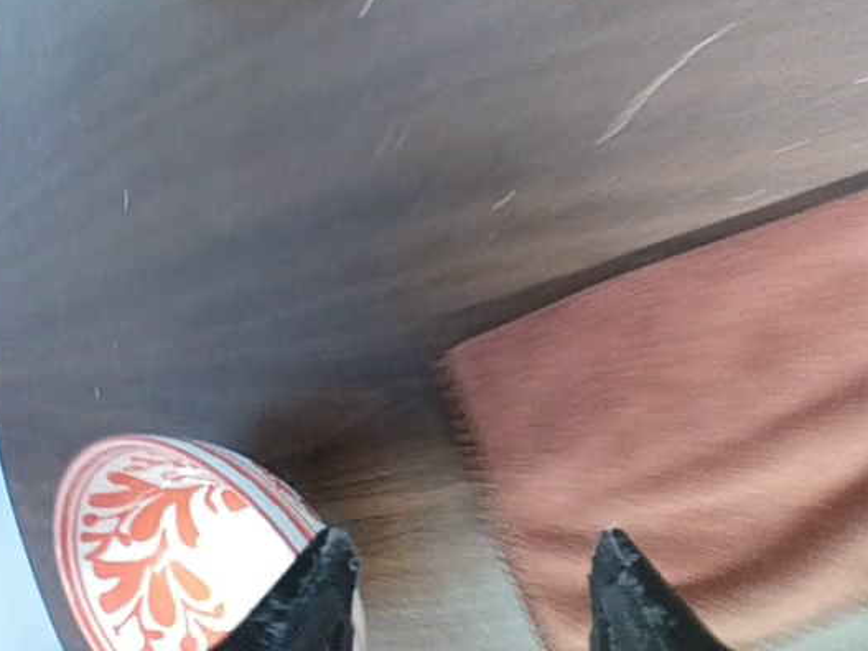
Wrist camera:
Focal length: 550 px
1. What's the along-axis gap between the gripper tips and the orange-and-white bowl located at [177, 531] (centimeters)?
5.2
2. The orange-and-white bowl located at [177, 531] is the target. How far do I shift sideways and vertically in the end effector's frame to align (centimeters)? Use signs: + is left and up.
10.8, -7.1
